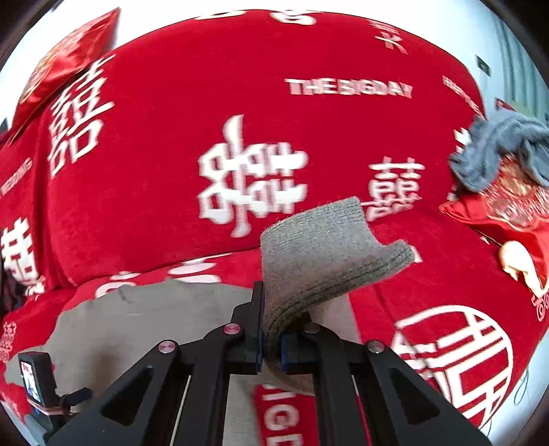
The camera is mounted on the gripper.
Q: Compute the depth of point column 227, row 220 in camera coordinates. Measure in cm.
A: 37.1
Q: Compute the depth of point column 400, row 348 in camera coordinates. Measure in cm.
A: 22.7
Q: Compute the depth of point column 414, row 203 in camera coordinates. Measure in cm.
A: 42.9
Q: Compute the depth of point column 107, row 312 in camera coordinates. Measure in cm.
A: 31.0
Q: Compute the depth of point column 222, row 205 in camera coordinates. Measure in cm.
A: 35.7
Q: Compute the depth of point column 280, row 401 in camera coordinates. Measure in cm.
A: 18.7
